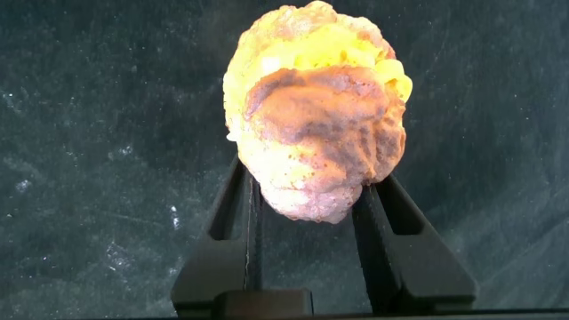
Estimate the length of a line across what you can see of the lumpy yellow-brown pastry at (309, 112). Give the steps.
Real span ≈ 6.1 cm
Edges: (239, 156), (396, 59)
Span in the image = √((396 − 239)² + (156 − 59)²) = 185 px
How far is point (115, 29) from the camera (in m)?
0.103
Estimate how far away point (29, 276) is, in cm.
11.5
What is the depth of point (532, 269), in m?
0.238
